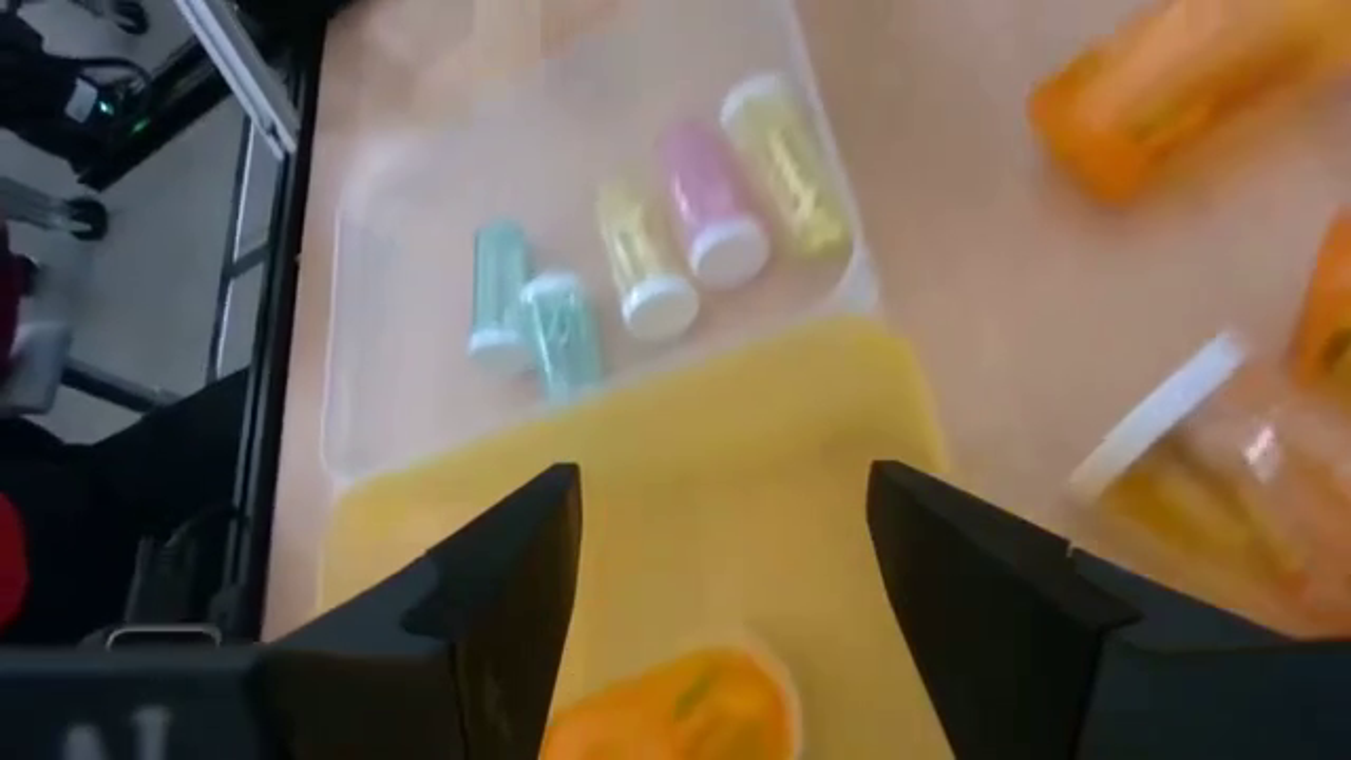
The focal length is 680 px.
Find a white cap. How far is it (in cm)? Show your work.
Location: (729, 250)
Endpoints: (690, 263), (770, 243)
Size in pixels = sqrt((770 - 690)^2 + (263 - 243)^2) = 82 px
True size ≈ 2.7 cm
Depth = focal length * true size / size in pixels = 680 * 2.7 / 82 = 22.4 cm
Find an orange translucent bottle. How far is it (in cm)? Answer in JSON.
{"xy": [1197, 55], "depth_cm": 16.0}
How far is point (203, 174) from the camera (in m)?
2.177
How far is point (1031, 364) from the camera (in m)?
0.184
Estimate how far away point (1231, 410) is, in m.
0.158
